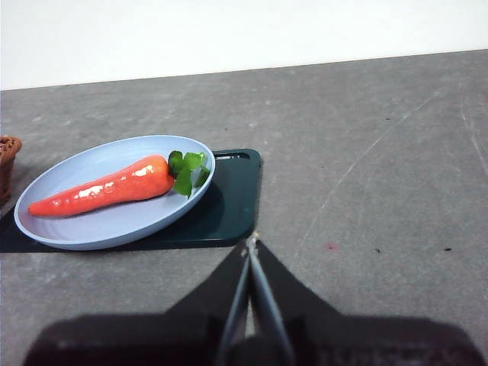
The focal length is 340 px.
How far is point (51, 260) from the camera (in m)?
0.309
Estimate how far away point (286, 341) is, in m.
0.072
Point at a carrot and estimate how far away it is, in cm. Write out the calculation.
Location: (145, 179)
Opposite edges: (55, 215), (168, 169)
Span in pixels = sqrt((168 - 55)**2 + (215 - 169)**2) = 122 px
Real span ~ 11.5 cm
Distance = focal length * real span / span in pixels = 340 * 11.5 / 122 = 32.0 cm
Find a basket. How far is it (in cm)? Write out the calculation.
Location: (11, 144)
Opposite edges: (11, 136), (11, 192)
Span in pixels = 192 - 136 = 56 px
Real span ~ 6.6 cm
Distance = focal length * real span / span in pixels = 340 * 6.6 / 56 = 40.1 cm
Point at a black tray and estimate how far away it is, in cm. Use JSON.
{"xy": [223, 219], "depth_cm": 32.1}
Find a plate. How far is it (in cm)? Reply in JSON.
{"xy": [119, 224], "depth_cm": 32.9}
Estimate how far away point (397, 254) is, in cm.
27.0
